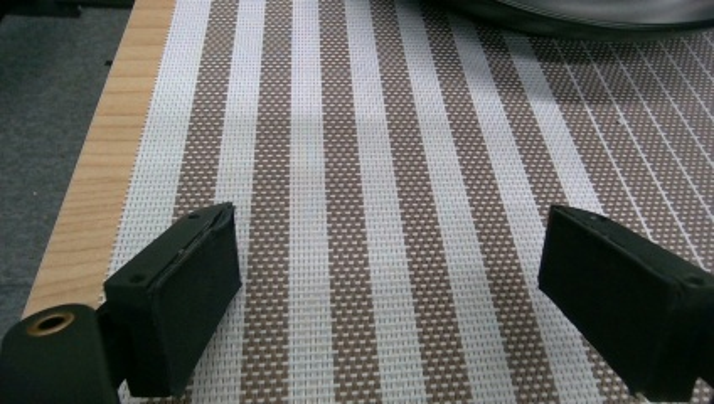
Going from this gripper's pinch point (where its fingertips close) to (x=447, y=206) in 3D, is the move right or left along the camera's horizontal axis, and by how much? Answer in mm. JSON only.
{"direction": "right", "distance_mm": 18}

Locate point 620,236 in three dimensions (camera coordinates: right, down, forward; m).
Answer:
(0.053, 0.007, 0.072)

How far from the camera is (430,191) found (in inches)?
4.62

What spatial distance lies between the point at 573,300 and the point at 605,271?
0.01m

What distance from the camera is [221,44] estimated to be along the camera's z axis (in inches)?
5.59

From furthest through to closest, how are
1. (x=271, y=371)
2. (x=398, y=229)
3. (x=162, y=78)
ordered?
(x=162, y=78) → (x=398, y=229) → (x=271, y=371)

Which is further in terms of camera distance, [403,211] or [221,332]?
[403,211]

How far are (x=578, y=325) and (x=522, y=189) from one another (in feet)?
0.17

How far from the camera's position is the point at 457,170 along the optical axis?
122 millimetres

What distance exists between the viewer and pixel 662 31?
123 mm

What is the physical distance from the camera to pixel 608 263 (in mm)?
70

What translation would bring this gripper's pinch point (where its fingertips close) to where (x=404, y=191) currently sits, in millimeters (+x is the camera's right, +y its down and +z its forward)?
(5, -10, 4)

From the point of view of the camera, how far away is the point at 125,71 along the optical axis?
0.13m

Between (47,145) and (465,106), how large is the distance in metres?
1.01

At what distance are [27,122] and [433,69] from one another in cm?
107.2

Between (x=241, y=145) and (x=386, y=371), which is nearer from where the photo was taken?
(x=386, y=371)

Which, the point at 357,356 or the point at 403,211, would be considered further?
the point at 403,211

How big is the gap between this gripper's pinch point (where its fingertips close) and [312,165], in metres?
0.03

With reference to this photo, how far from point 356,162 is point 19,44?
129.6 cm

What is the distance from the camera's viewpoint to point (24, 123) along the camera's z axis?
84.3 cm

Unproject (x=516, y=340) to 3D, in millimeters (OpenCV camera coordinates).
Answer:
(43, 37, 97)

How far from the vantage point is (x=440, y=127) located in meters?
0.13

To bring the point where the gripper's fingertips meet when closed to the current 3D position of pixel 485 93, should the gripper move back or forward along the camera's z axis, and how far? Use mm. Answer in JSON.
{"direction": "forward", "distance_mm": 28}

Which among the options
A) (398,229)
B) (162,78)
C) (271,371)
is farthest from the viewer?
(162,78)

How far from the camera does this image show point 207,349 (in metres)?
0.09

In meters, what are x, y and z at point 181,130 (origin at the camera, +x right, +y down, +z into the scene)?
(-0.058, -0.024, 0.121)
